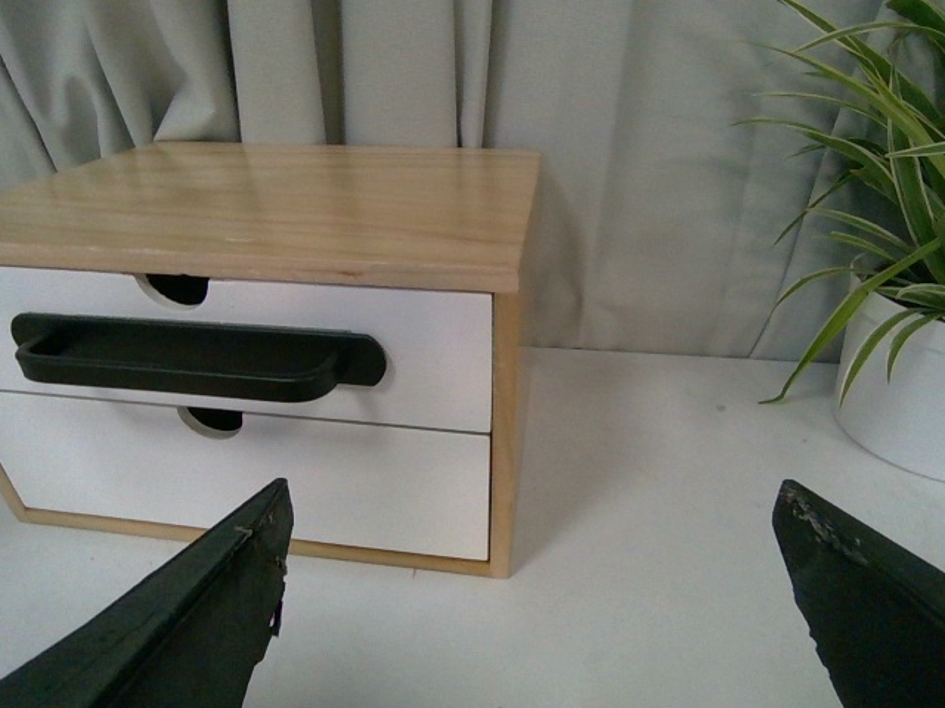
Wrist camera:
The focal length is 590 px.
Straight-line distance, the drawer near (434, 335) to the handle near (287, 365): 7.0 cm.
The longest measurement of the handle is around 18.2 cm.
